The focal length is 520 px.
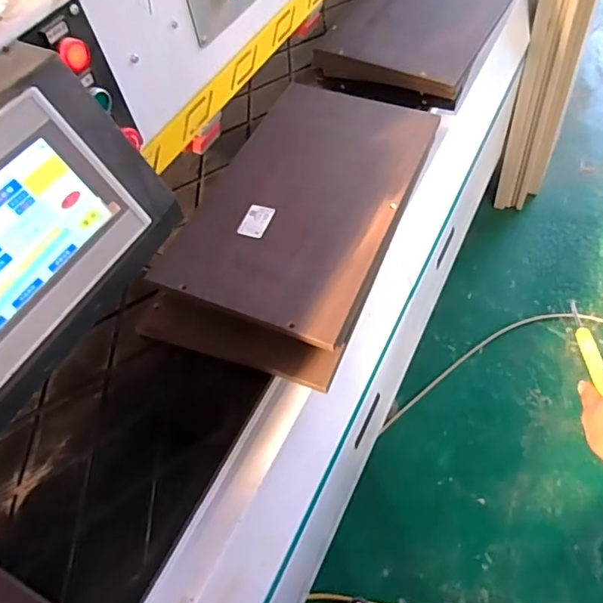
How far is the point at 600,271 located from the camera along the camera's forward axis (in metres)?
1.777

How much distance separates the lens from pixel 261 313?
722 mm

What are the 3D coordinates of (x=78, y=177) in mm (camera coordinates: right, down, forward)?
(-192, -108, 460)

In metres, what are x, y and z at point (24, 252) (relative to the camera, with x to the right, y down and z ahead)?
(-0.223, -0.041, 0.438)

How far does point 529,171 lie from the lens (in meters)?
1.816

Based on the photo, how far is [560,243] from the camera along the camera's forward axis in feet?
6.064

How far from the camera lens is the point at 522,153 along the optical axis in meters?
1.727

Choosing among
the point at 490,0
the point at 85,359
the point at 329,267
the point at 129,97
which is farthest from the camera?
the point at 490,0

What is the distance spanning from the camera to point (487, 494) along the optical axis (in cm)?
145.1

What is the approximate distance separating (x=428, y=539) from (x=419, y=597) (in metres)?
0.134

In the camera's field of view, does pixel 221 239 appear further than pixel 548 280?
No

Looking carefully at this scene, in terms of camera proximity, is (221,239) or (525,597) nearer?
(221,239)

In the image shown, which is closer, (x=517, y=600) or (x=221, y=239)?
(x=221, y=239)

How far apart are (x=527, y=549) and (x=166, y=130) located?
1.351 meters

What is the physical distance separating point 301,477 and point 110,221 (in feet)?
1.587

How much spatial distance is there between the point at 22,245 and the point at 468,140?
0.967 meters

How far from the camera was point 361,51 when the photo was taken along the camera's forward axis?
976 mm

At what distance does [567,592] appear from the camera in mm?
1302

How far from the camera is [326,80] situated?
1092mm

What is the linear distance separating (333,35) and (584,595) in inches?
56.57

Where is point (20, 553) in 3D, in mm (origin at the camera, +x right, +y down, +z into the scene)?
(-339, 304, 684)

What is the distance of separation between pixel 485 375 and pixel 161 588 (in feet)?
3.988

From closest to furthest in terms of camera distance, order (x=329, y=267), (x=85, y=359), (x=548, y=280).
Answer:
1. (x=329, y=267)
2. (x=85, y=359)
3. (x=548, y=280)
